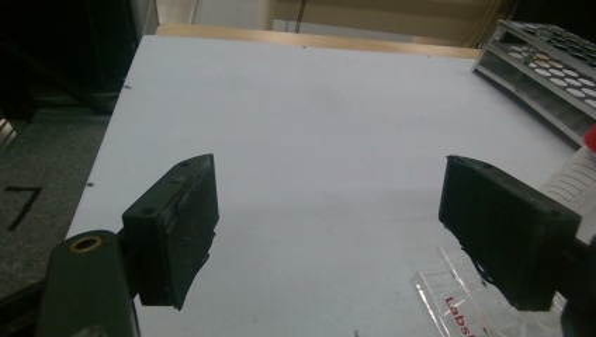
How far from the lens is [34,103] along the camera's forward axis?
3.947 ft

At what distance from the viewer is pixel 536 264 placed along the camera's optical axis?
0.068 metres

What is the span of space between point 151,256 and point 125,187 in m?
0.157

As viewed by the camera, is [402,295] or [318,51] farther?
[318,51]

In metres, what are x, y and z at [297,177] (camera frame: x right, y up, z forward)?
(0.000, -0.007, 0.233)

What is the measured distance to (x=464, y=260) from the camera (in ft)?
0.662

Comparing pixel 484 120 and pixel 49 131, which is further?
pixel 49 131

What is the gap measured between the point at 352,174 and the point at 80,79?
1.373m

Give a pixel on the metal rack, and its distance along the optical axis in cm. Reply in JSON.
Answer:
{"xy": [548, 69], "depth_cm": 36.1}

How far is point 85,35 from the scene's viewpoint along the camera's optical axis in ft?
3.572

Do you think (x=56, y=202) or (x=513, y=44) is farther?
(x=56, y=202)

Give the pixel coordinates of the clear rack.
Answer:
[457,301]

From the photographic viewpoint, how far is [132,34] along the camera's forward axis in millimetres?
1233

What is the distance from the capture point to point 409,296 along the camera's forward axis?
17.7 centimetres

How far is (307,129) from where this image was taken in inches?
11.03

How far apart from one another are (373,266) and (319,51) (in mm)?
318

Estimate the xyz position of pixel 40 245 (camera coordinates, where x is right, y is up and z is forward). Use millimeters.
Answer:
(-707, -210, 829)

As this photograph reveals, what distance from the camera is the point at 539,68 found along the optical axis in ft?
1.225

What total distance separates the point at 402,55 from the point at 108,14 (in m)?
1.157
